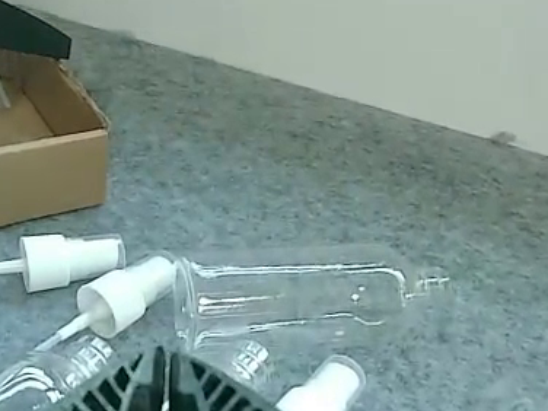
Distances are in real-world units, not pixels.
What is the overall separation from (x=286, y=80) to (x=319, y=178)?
11.6 centimetres

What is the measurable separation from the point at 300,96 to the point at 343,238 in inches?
5.73

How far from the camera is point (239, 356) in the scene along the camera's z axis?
25.3cm

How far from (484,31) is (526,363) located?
210 millimetres

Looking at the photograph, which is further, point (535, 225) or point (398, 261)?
point (535, 225)

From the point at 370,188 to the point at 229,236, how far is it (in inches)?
3.72

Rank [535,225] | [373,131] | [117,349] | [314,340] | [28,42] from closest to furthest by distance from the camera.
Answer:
[117,349]
[314,340]
[28,42]
[535,225]
[373,131]

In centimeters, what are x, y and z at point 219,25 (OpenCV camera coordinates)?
(-3.7, -12.2, 45.2)

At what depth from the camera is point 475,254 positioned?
1.096 ft

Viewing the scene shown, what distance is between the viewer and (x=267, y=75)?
1.506ft

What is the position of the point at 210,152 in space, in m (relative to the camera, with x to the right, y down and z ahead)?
(-0.036, -0.030, 0.369)

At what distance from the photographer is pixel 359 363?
0.262 metres

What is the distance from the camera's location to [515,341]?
0.288 m

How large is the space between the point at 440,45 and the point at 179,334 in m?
0.257

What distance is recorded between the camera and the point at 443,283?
31.2 centimetres

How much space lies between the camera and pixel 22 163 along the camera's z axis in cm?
27.2

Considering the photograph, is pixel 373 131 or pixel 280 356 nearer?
pixel 280 356

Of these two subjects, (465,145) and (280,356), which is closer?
(280,356)

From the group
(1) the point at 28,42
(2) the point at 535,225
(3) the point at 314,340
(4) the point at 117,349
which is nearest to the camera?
(4) the point at 117,349

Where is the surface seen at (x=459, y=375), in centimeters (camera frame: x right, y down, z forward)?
(7.4, 6.8, 26.7)

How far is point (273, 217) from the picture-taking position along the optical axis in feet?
1.083

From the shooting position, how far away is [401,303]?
29.5 cm

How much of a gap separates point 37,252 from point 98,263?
2.4cm
